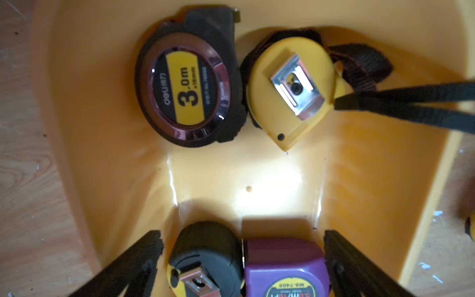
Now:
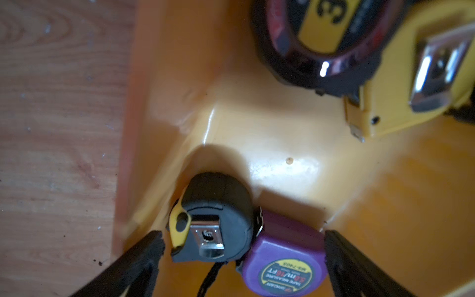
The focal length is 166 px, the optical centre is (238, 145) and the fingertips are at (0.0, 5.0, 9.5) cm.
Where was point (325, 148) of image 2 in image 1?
[271, 167]
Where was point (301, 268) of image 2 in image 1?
[298, 284]
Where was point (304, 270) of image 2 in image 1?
[303, 285]
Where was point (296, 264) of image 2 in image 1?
[291, 282]
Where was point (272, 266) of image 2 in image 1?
[271, 292]
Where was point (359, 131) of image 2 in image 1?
[279, 146]
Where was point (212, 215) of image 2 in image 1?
[194, 262]
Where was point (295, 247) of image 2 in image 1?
[282, 265]
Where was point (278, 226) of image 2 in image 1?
[263, 251]
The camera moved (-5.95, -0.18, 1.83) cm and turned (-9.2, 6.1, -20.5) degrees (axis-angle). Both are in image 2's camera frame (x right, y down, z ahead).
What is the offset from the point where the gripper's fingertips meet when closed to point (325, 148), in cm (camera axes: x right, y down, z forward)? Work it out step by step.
Same point in image 1: (271, 167)
Lens distortion: small
With the camera's turn undone = (271, 167) rotated by (9.2, -6.1, 20.5) degrees = (248, 147)
Shift in x = 248 - 325 = -77 px
Pixels from centre = 248 - 238 = 10 px
Depth = (focal length * move right - pixels from centre * move ahead) / shift = (166 * (-5.95) - 10 * 1.83) / (-77) = (-987.7 - 18.3) / (-77) = -1006 / (-77) = 13.1 cm
Right of the camera = (x - centre x) * depth / focal length = (325 - 238) * 13.1 / 166 = 6.9 cm
Down from the camera = (y - centre y) * depth / focal length = (148 - 145) * 13.1 / 166 = 0.2 cm
From the fingertips = (right, down, depth) - fingertips = (6.9, 0.2, 13.1) - (0.0, 5.0, 9.5) = (6.9, -4.8, 3.6) cm
If I closed now, would that point be between the fingertips? no
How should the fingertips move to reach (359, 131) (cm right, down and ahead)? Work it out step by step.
Same point in image 1: (279, 146)
Lens distortion: small
With the camera's turn undone = (279, 146) rotated by (9.2, -6.1, 20.5) degrees = (263, 131)
Shift in x = 263 - 359 = -96 px
Pixels from centre = 263 - 238 = 25 px
Depth = (focal length * move right - pixels from centre * move ahead) / shift = (166 * (-5.95) - 25 * 1.83) / (-96) = (-987.7 - 45.75) / (-96) = -1033.45 / (-96) = 10.8 cm
Right of the camera = (x - centre x) * depth / focal length = (359 - 238) * 10.8 / 166 = 7.9 cm
Down from the camera = (y - centre y) * depth / focal length = (131 - 145) * 10.8 / 166 = -0.9 cm
From the fingertips = (right, down, depth) - fingertips = (7.9, -0.9, 10.8) - (0.0, 5.0, 9.5) = (7.9, -5.9, 1.3) cm
If I closed now, would that point be between the fingertips? no
